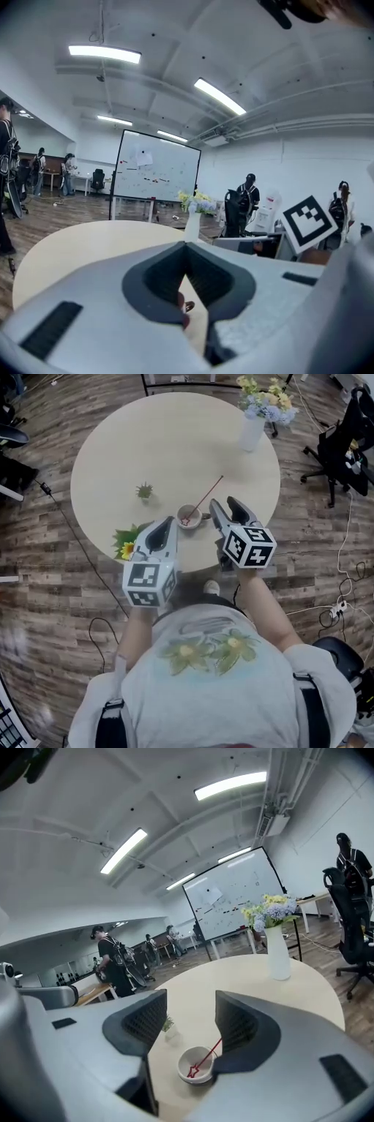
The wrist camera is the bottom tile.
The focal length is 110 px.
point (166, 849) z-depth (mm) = 2607
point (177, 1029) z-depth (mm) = 332
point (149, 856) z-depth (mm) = 2438
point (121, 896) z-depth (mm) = 3138
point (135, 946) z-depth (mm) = 4765
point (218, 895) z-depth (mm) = 1306
